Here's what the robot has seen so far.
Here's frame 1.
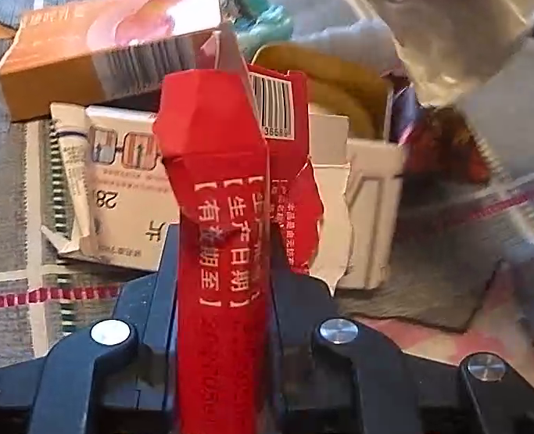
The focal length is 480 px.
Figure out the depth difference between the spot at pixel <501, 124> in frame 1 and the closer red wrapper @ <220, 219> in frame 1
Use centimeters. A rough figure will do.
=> About 18 centimeters.
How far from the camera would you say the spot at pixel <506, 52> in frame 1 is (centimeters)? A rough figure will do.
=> About 13 centimeters.
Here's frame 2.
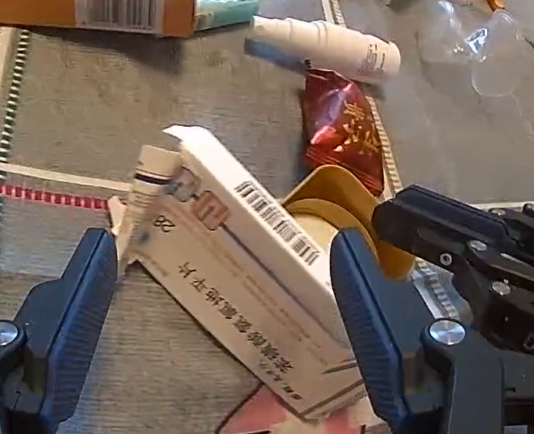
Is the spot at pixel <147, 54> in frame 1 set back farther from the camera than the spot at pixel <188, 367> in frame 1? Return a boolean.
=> True
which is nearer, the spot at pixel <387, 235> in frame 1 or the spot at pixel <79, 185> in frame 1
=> The spot at pixel <79, 185> in frame 1.
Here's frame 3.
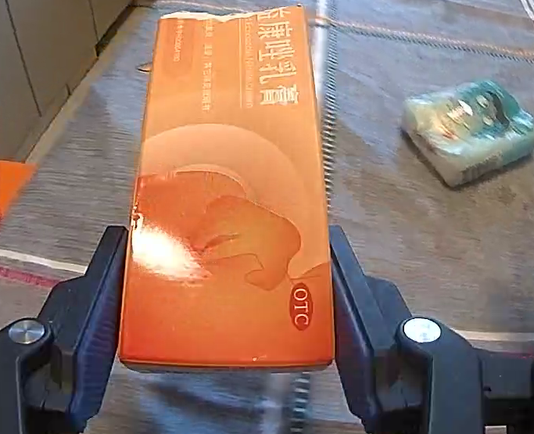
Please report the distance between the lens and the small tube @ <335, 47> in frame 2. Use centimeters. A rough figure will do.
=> About 26 centimeters.
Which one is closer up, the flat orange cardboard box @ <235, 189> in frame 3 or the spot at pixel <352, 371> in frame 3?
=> The spot at pixel <352, 371> in frame 3.
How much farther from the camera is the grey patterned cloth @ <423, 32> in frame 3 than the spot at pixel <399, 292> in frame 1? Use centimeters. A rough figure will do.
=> 17 centimeters.
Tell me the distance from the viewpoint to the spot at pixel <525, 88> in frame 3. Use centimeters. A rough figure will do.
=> About 30 centimeters.
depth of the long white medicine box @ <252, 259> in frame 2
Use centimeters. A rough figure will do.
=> About 16 centimeters.
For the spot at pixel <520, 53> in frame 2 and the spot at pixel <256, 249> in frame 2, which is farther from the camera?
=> The spot at pixel <520, 53> in frame 2.
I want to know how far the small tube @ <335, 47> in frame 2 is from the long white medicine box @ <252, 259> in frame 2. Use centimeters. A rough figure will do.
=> About 16 centimeters.
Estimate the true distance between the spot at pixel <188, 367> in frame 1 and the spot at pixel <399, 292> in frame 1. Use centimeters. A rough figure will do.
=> About 11 centimeters.
